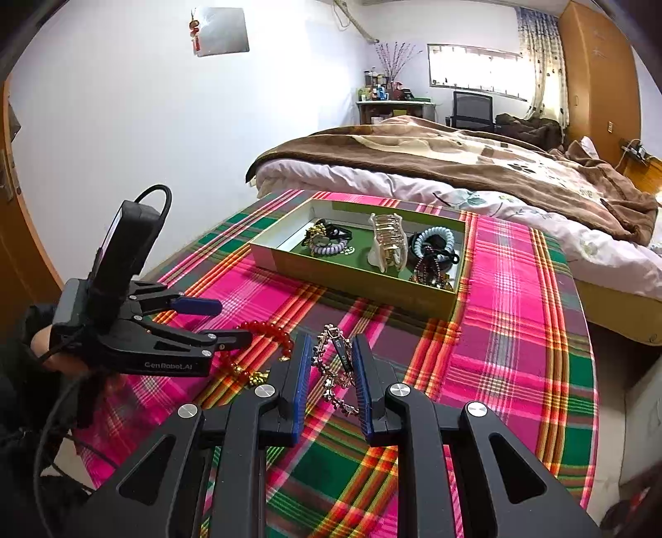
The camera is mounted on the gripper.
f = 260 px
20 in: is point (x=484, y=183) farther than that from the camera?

Yep

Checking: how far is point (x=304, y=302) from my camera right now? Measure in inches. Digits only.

10.5

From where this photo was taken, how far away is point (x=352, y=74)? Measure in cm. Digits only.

198.9

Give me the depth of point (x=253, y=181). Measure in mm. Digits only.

1595

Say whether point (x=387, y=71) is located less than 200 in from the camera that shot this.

Yep

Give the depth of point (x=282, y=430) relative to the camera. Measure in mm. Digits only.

63

